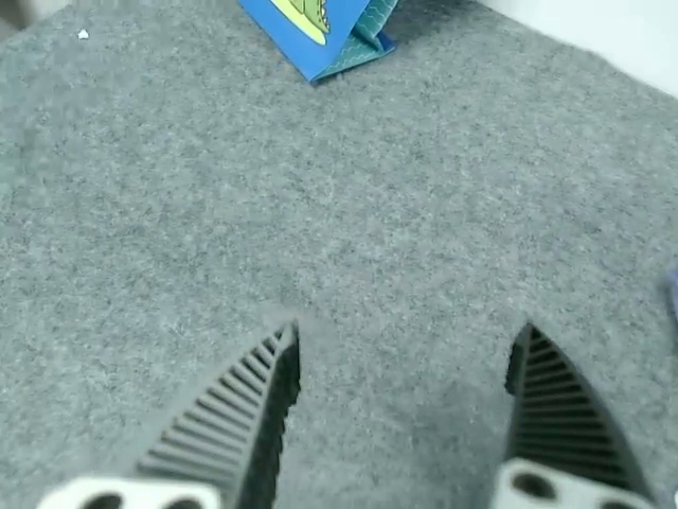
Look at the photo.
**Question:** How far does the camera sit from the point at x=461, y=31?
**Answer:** 41.6 cm

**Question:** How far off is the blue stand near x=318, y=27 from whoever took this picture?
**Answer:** 36.0 cm

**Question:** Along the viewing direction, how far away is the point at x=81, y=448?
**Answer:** 23.9 cm

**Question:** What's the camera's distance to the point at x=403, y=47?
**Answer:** 40.1 cm

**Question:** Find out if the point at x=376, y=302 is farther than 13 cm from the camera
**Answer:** yes

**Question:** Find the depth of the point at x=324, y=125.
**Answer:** 35.3 cm

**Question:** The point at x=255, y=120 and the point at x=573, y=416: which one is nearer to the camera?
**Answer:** the point at x=573, y=416

